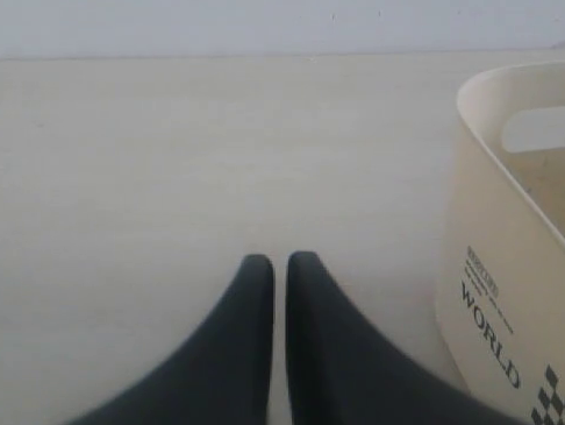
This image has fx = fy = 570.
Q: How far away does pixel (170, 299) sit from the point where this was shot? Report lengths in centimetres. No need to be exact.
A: About 37 centimetres.
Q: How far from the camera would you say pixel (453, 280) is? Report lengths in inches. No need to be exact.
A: About 12 inches.
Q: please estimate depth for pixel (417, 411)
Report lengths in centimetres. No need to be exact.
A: About 6 centimetres.
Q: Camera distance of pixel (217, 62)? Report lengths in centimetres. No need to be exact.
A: About 66 centimetres.
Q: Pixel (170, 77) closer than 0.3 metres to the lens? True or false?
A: False.
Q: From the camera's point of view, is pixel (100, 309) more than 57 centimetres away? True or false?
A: False.
